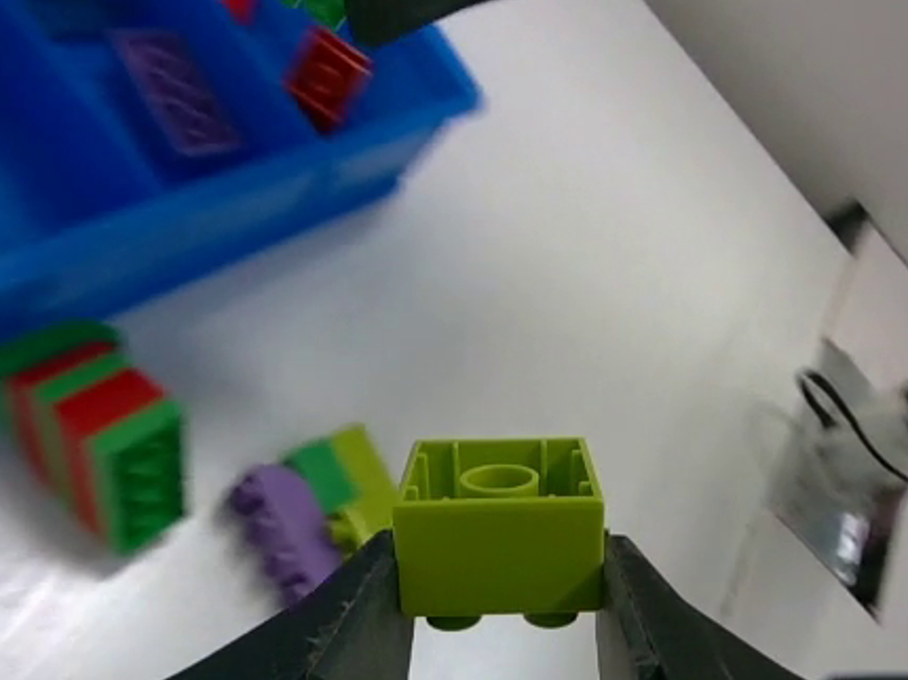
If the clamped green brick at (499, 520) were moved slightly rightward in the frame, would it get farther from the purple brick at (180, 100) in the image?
yes
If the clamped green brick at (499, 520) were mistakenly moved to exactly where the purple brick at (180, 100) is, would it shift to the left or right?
left
